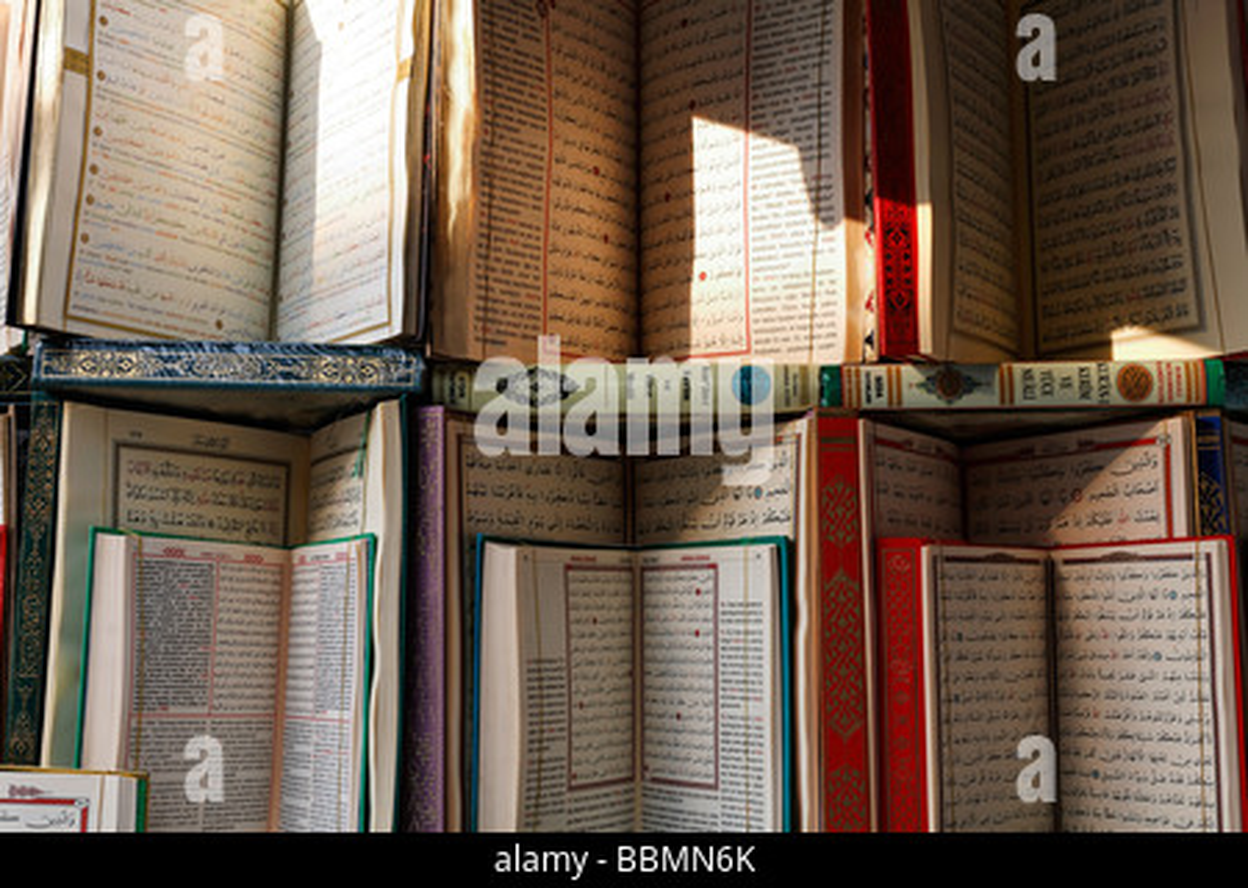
Before the grasp: does the open book @ (x=633, y=689) fit within a 9 inches grip aperture?
=> yes
What distance separates the open book @ (x=633, y=689) from the camera in inches? Round it. Answer in a sentence.
=> That's 43 inches.
